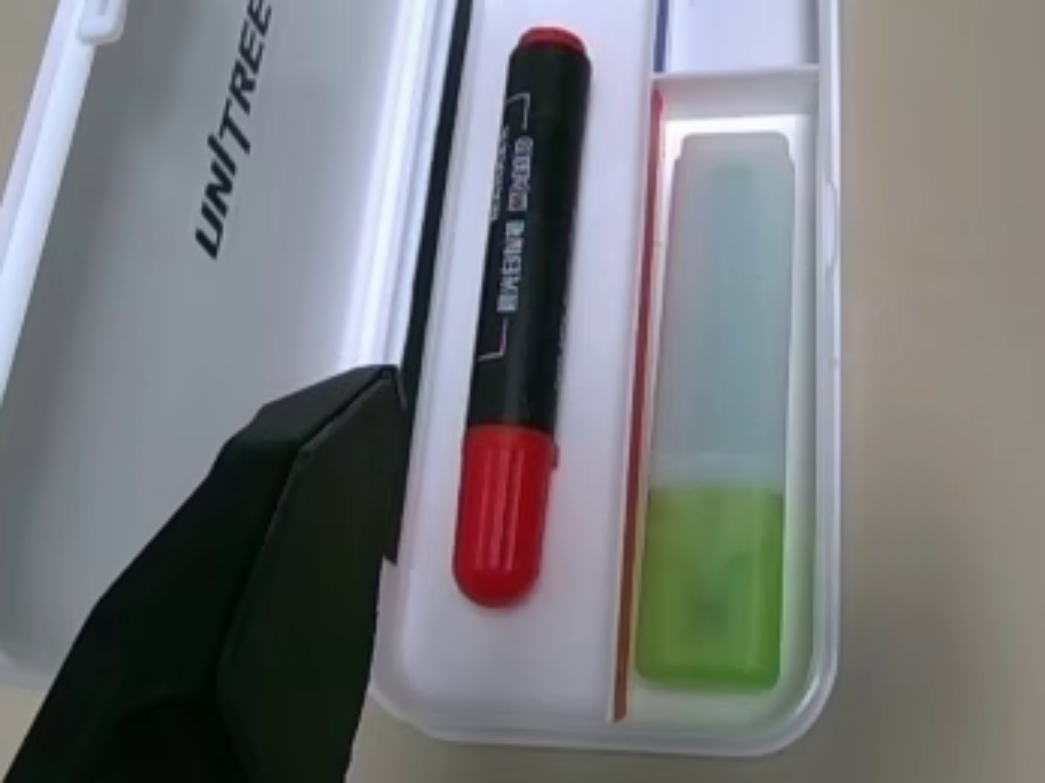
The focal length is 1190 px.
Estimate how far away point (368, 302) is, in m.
0.24
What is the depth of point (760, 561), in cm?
22.0
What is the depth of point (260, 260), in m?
0.21
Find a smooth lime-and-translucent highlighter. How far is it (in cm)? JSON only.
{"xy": [718, 444], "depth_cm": 23.0}
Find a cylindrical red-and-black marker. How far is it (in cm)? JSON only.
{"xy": [519, 311], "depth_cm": 23.6}
